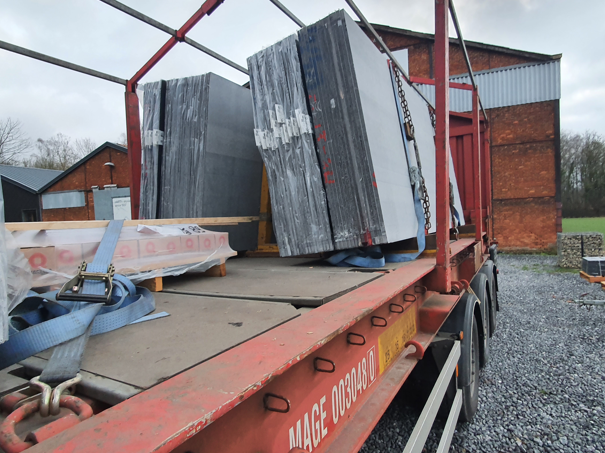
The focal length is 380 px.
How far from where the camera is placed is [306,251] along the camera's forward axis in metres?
2.49

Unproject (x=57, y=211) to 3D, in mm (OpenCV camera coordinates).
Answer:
(-12174, -747, 18891)

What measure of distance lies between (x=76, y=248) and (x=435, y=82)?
7.00 feet

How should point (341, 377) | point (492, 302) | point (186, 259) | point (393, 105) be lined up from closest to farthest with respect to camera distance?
point (341, 377)
point (186, 259)
point (393, 105)
point (492, 302)

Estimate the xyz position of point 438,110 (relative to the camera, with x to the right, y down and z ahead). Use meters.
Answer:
(0.81, -0.69, 2.24)

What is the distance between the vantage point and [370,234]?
2325 mm

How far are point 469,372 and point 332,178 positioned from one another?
1698 mm

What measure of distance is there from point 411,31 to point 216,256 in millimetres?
16104

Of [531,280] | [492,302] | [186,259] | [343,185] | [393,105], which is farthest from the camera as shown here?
[531,280]

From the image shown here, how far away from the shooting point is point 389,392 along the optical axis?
1.49 metres

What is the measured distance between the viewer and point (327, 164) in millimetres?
2401

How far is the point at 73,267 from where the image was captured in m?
1.51

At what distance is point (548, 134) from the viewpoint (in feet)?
42.9

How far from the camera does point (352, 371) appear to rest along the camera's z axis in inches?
52.7

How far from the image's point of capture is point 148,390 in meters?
0.78

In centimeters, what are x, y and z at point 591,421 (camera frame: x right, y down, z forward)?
(222, 150, 287)

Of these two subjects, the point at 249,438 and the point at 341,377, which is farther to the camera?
the point at 341,377

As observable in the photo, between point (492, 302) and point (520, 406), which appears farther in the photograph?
point (492, 302)

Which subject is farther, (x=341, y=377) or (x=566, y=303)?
(x=566, y=303)

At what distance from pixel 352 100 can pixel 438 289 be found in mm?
1261

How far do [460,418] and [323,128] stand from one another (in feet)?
7.76

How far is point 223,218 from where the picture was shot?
2.60m

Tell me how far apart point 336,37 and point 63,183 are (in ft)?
65.9
